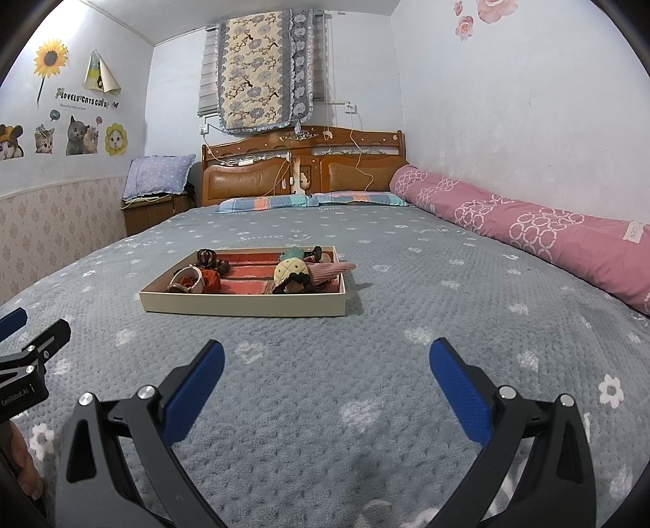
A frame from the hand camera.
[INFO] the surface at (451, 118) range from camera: 120 cm.
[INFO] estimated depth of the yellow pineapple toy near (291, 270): 38 cm.
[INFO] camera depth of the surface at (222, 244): 74 cm.
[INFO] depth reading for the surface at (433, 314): 32 cm.
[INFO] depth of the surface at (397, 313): 33 cm.
